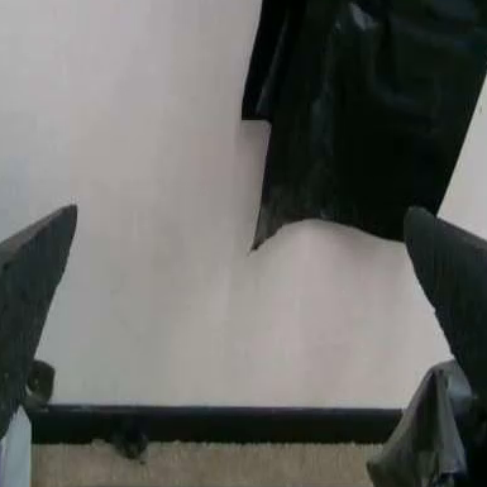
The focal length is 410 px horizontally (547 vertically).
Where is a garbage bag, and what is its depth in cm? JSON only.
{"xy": [386, 4], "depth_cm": 46.4}
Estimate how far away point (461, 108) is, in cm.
49.7
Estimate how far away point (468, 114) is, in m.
0.498
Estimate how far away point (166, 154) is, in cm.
52.4
